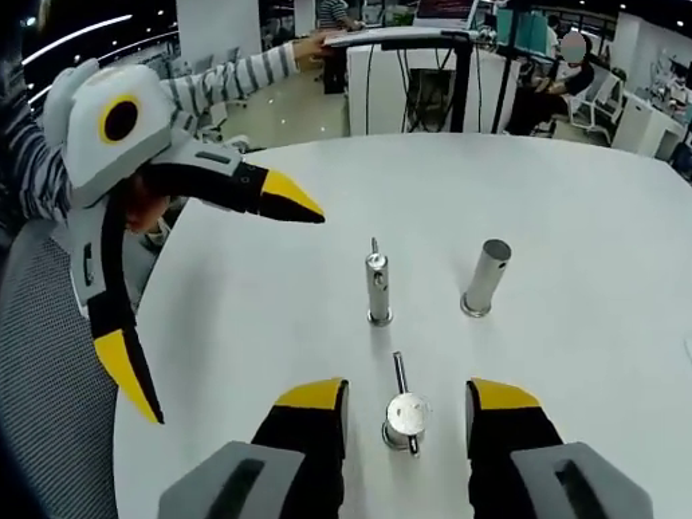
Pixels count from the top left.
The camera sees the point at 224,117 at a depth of 287 centimeters.
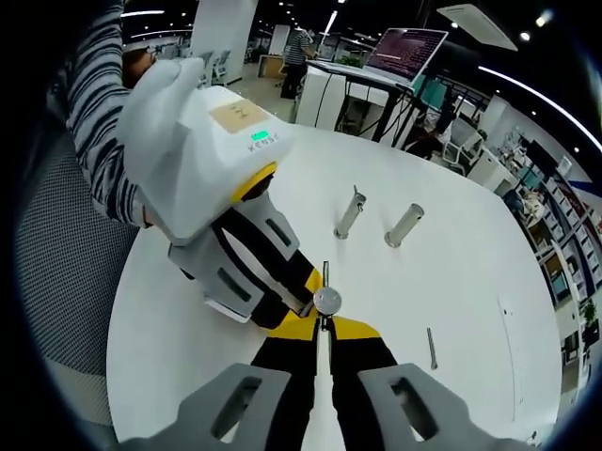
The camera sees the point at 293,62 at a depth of 236 centimeters.
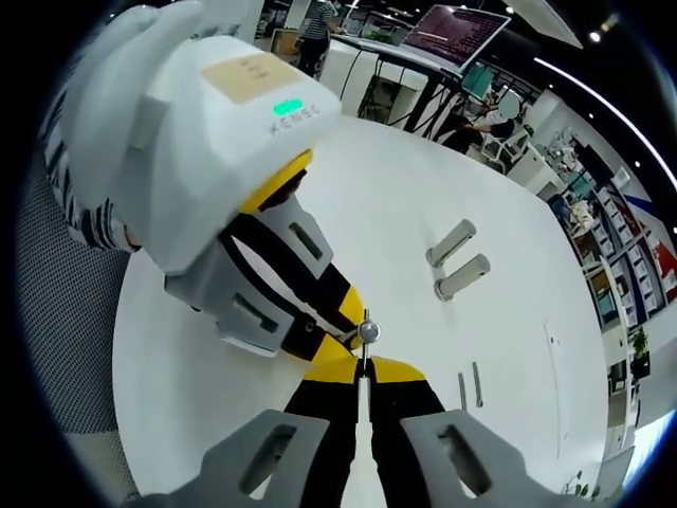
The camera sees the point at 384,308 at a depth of 20 centimeters.
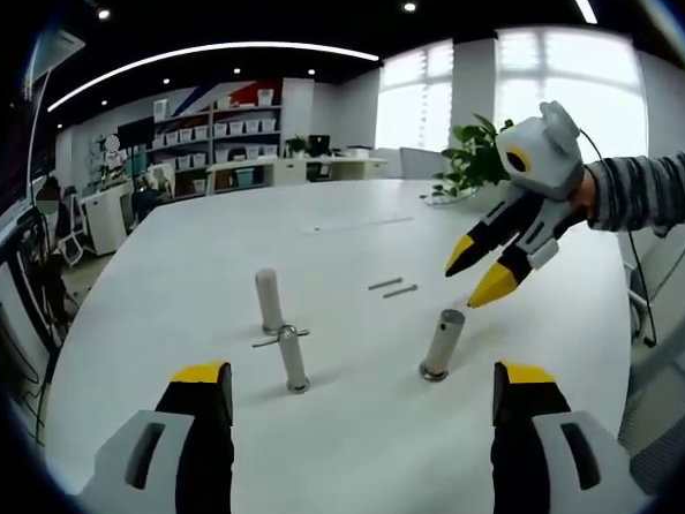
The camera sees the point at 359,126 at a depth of 443 centimeters.
